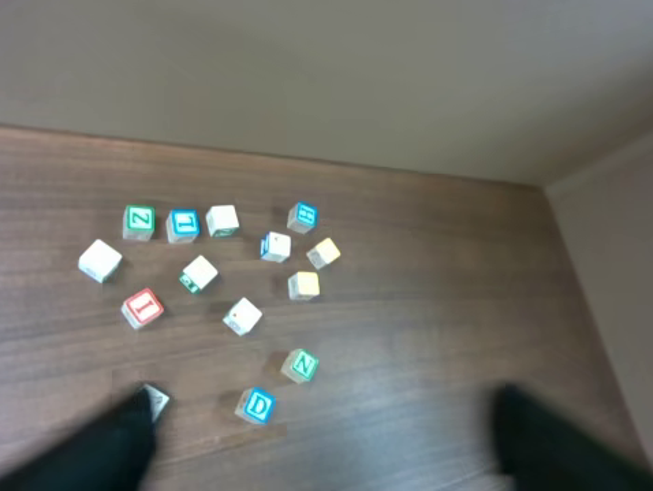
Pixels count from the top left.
Suppose two grippers wait at opposite side edges of the image. Which one, left or right, has the longer reach to the pale numbered cube at (101, 257)? right
Coming at the red-faced cube at (141, 308) from the side opposite the gripper: is that from the right or left in the image? left
